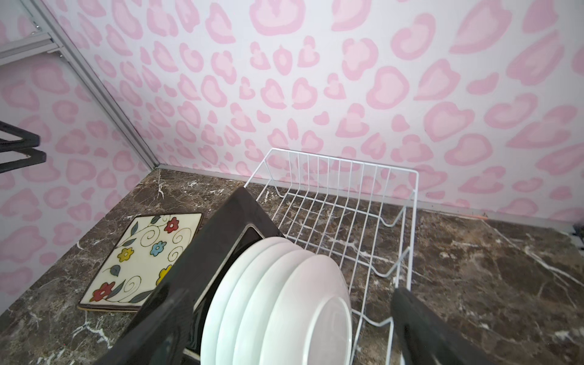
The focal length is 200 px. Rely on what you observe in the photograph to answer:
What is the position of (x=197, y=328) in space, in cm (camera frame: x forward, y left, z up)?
(21.8, 9.9, -14.5)

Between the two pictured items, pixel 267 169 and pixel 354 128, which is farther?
pixel 267 169

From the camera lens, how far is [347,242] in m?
0.442

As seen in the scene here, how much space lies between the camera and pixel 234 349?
203 millimetres

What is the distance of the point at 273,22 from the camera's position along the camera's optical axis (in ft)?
1.194

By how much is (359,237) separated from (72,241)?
2.718 feet

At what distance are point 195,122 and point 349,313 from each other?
0.574 m

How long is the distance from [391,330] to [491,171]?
1.137 ft

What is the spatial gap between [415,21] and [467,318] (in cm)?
44.0

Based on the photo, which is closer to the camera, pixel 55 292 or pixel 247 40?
pixel 247 40

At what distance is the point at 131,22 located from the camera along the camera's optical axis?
17.75 inches

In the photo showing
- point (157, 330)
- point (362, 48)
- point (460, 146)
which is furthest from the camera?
point (460, 146)

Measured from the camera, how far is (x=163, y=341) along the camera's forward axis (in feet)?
0.247

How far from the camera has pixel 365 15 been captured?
31.6 centimetres

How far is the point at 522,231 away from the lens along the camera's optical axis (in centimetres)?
40.5

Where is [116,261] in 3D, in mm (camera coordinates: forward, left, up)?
(474, 403, -170)

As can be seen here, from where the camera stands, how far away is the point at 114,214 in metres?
0.624

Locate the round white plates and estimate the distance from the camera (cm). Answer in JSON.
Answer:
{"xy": [284, 300], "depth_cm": 22.0}
